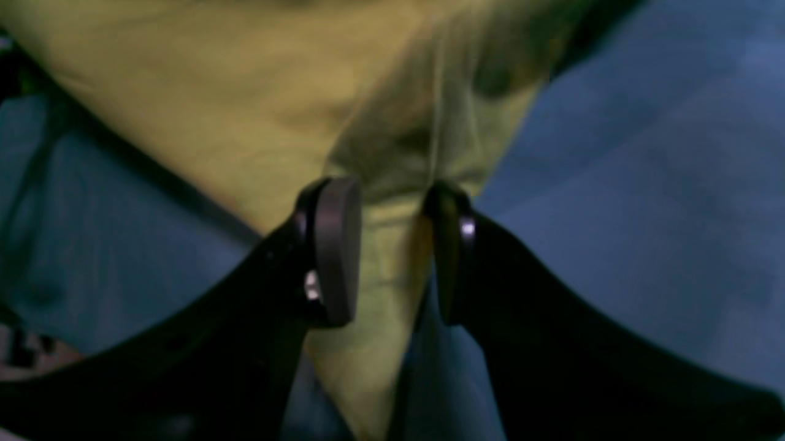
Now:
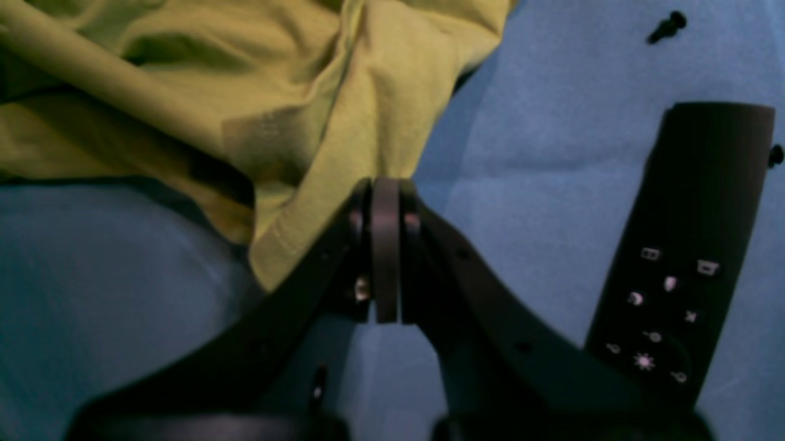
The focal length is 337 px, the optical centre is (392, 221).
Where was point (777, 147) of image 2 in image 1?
out of view
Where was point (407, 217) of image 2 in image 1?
on the gripper
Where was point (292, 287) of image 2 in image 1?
on the gripper
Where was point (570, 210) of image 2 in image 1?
out of view
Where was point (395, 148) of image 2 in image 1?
moved
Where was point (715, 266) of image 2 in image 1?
out of view
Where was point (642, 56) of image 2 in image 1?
out of view
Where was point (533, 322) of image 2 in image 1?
on the gripper
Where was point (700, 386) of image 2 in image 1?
out of view
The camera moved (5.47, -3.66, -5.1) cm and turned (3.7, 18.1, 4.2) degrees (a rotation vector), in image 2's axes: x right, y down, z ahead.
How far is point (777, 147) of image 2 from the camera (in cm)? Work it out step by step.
Same point in image 1: out of view, so can't triangulate
Depth by eye ≈ 14.5 cm
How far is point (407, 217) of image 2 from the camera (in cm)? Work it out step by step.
Same point in image 1: it moves with the camera, so can't triangulate
Depth by eye ≈ 9.3 cm
